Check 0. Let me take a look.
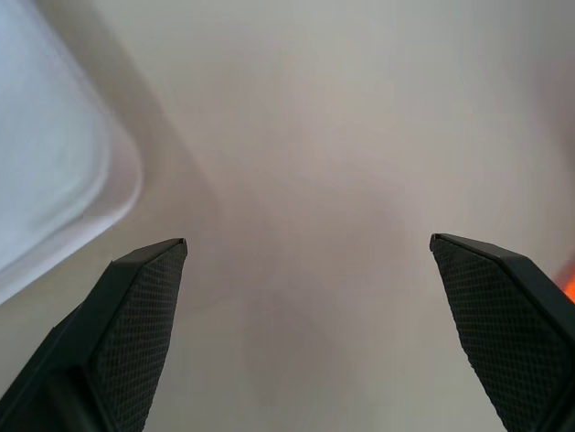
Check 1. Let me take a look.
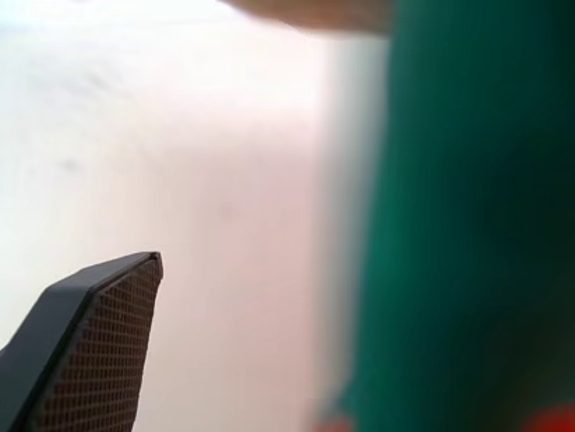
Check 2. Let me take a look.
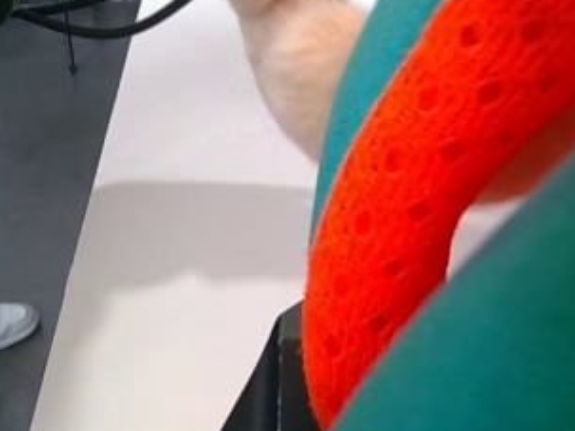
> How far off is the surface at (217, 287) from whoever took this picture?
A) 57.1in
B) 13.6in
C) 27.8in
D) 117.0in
B) 13.6in
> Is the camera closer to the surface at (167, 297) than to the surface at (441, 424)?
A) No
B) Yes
A) No
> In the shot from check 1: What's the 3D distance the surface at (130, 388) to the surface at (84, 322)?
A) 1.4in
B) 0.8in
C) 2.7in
B) 0.8in
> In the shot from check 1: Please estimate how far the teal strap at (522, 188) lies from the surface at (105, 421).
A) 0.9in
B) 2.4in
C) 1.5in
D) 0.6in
B) 2.4in
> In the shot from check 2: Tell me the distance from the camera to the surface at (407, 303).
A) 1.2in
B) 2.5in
B) 2.5in
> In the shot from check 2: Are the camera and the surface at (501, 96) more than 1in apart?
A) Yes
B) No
A) Yes
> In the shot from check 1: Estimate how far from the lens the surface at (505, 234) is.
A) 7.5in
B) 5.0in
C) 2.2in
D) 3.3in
C) 2.2in
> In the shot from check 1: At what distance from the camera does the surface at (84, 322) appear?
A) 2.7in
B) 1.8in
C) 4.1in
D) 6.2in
A) 2.7in
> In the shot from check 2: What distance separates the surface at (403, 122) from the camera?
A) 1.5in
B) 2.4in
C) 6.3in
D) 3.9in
B) 2.4in
